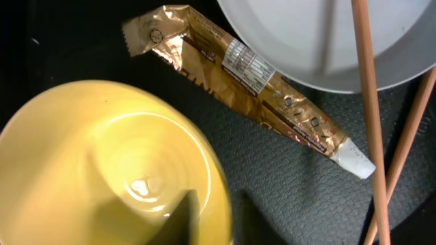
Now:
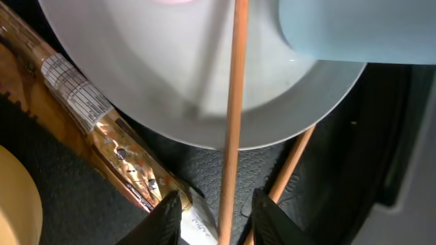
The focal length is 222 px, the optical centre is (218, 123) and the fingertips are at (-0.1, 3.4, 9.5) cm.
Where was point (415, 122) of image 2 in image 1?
out of view
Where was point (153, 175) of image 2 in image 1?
[314, 115]
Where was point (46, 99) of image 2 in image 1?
[221, 77]
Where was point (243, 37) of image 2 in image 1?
out of view
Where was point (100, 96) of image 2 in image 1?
[267, 62]
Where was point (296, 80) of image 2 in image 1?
[411, 24]
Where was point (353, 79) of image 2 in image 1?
out of view
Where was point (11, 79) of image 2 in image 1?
[196, 68]
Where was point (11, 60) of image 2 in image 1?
[196, 55]
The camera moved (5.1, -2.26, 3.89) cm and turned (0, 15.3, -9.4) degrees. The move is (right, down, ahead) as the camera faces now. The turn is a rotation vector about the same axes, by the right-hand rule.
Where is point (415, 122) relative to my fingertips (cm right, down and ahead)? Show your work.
In image 1: out of view, so can't triangulate
Depth by eye ≈ 15.9 cm
Right of the camera ≈ 14.4 cm
Down from the camera ≈ 0.0 cm
Offset = (right, down, depth) − fingertips = (14.4, 0.0, 15.9) − (-0.1, 3.4, 9.5) = (14.5, -3.4, 6.4) cm
If I closed now, would that point be between the fingertips? no
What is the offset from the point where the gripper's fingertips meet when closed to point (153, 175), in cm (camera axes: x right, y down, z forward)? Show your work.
In image 1: (314, 115)
Lens distortion: small
Without the rotation = (314, 115) rotated by (0, -15.3, 9.4) degrees = (250, 126)
Disparity in x = 250 − 153 = 97 px
Pixels from centre = 250 − 218 = 32 px
Depth = (focal length × move right − pixels from centre × move ahead) ÷ disparity = (222 × 5.1 − 32 × 3.89) ÷ 97 = (1132.2 − 124.48) ÷ 97 = 1007.72 ÷ 97 = 10.4 cm
Right of the camera = (x − centre x) × depth ÷ focal length = (153 − 218) × 10.4 ÷ 222 = -3.0 cm
Down from the camera = (y − centre y) × depth ÷ focal length = (175 − 123) × 10.4 ÷ 222 = 2.4 cm
Offset = (right, down, depth) − fingertips = (-3.0, 2.4, 10.4) − (-0.1, 3.4, 9.5) = (-2.9, -1.0, 0.9) cm
If I closed now, would that point be between the fingertips? maybe
